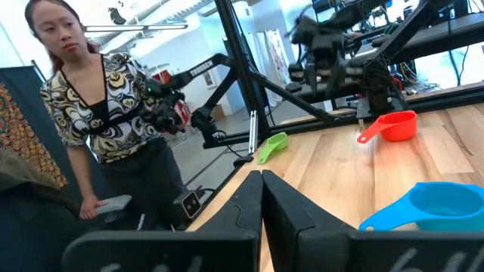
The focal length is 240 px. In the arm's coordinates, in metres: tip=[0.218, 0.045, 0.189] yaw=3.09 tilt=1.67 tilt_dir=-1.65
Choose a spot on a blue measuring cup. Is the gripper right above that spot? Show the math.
Blue measuring cup: pixel (441, 205)
Where the gripper would land: below the image
Gap right in the image ≈ 0.203 m
Gap up in the image ≈ 0.175 m
Image right, in the arm's axes = (cos(yaw), sin(yaw)) = (cos(3.09), sin(3.09)) = (-0.999, 0.052)
Image up, in the arm's axes = (-sin(yaw), cos(yaw)) = (-0.052, -0.999)
Move = gap right · image right + gap up · image up = 0.203 · (-0.999, 0.052) + 0.175 · (-0.052, -0.999) = (-0.212, -0.164) m
Goal = tip + move = (0.218, 0.045) + (-0.212, -0.164) = (0.006, -0.119) m
Distance to move = √((-0.212)² + (-0.164)²) = 0.268 m
Lined up (within 0.02 m)? 0.268 ≥ 0.02, so no
